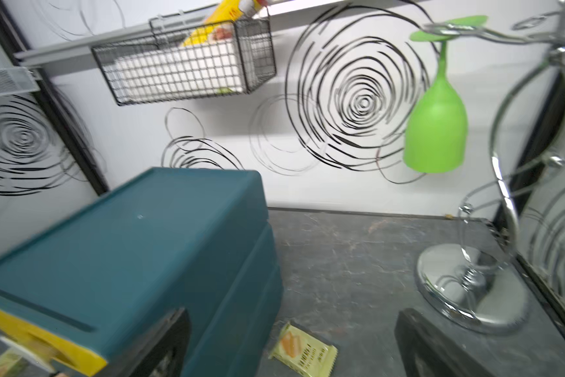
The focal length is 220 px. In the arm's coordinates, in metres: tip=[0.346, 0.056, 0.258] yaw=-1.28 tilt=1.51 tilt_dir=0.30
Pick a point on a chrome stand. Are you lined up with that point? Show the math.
Chrome stand: at (473, 288)
Where the gripper would land if it went straight down: below the picture
Offset right in the picture ~ 0.245 m
Offset up in the picture ~ 0.169 m
Picture right, in the arm's axes = (cos(yaw), sin(yaw)) = (cos(-1.28), sin(-1.28)) = (0.287, -0.958)
Picture up, in the arm's axes = (-sin(yaw), cos(yaw)) = (0.958, 0.287)
Move = offset right * picture right + offset up * picture up = 0.245 * (0.287, -0.958) + 0.169 * (0.958, 0.287) = (0.232, -0.186) m
New position = tip + move = (0.346, 0.056) + (0.232, -0.186) = (0.578, -0.130) m
Distance to move = sqrt(0.232**2 + (-0.186)**2) = 0.297 m
Lined up (within 0.02 m)? 0.297 >= 0.02, so no
